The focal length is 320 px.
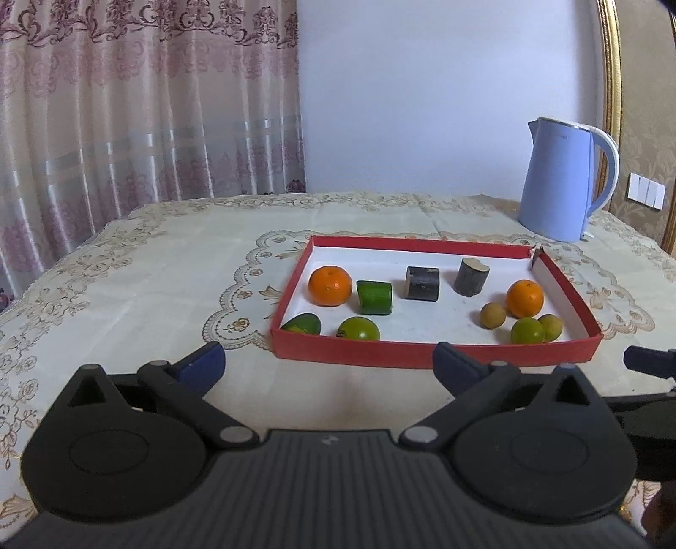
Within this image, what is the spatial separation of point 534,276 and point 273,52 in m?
1.27

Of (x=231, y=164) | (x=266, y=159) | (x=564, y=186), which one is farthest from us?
(x=266, y=159)

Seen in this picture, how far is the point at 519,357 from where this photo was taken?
22.4cm

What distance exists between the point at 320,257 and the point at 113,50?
2.866ft

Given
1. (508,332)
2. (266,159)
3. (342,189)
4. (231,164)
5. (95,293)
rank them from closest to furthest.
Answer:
(508,332)
(95,293)
(231,164)
(266,159)
(342,189)

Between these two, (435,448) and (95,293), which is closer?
(435,448)

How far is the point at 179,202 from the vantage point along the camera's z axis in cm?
69.1

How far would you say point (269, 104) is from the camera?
1174 mm

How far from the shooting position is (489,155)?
102.7cm

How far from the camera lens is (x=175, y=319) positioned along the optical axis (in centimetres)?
30.8

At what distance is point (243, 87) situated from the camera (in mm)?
1032

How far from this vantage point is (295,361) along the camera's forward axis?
0.855 ft

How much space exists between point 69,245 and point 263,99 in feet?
3.00

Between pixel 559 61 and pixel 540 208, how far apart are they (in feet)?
2.49

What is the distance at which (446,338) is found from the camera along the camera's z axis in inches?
10.92

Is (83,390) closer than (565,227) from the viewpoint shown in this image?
Yes

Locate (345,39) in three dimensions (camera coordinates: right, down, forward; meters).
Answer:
(0.062, -0.935, 1.037)

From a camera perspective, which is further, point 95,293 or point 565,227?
point 565,227

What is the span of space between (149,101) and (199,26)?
309 millimetres

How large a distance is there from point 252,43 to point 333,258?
1107 mm

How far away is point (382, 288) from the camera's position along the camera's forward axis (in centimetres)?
29.6

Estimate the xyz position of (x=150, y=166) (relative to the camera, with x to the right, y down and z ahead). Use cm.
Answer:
(-52.7, -29.9, 78.0)

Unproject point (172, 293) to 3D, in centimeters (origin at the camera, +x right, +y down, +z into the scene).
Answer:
(-19.4, 3.1, 35.3)
